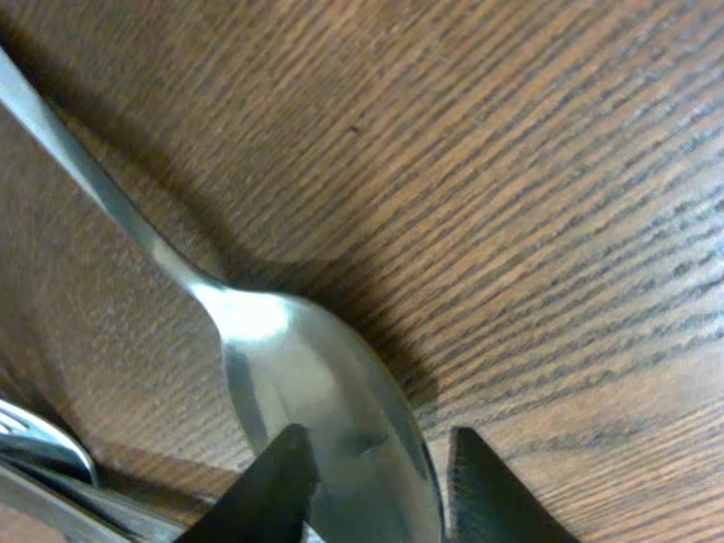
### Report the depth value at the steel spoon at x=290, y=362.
I'd estimate 0.103 m.

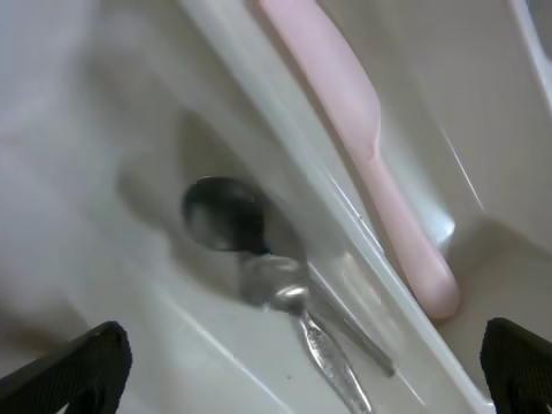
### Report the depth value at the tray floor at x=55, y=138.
I'd estimate 0.125 m.

